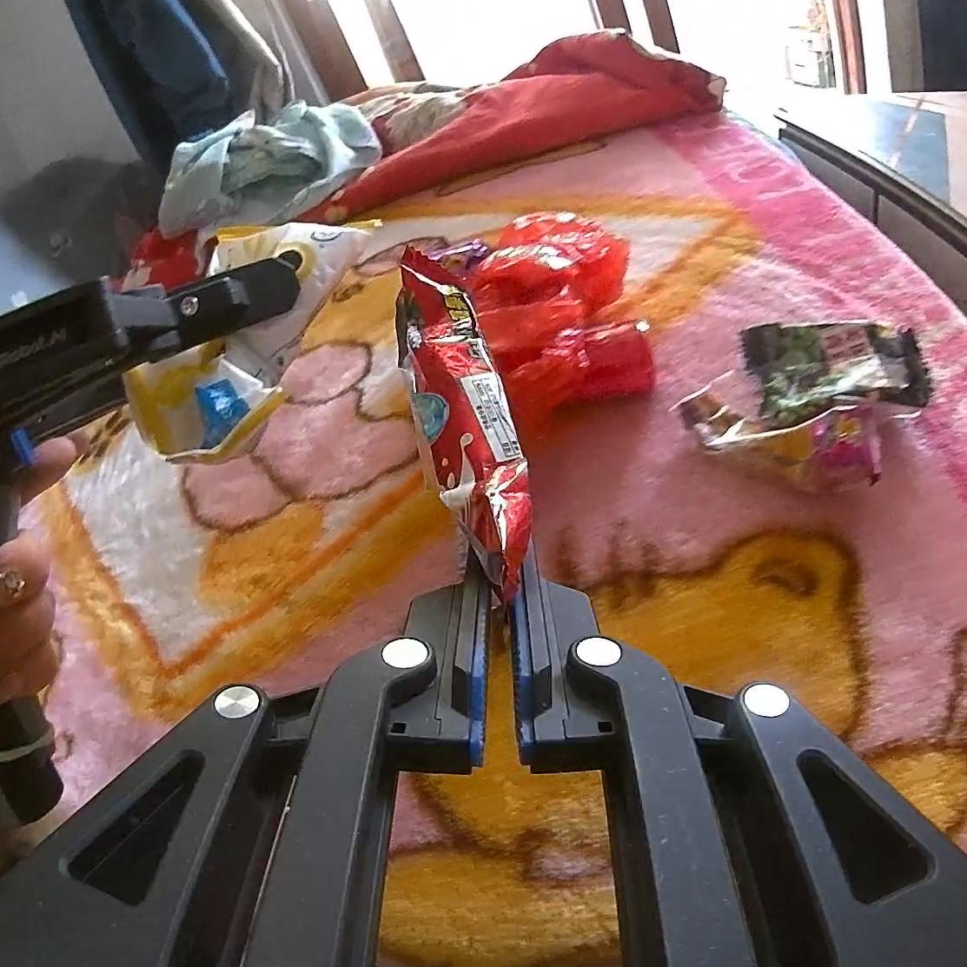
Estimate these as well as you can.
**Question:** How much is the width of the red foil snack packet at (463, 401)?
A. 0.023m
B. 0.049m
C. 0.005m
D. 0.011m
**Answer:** A

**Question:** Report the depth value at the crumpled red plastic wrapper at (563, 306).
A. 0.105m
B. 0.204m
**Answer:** B

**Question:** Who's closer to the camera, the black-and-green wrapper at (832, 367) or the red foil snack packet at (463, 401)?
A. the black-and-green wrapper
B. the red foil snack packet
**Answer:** B

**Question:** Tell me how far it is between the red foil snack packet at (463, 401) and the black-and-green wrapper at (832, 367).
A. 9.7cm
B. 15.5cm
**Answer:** B

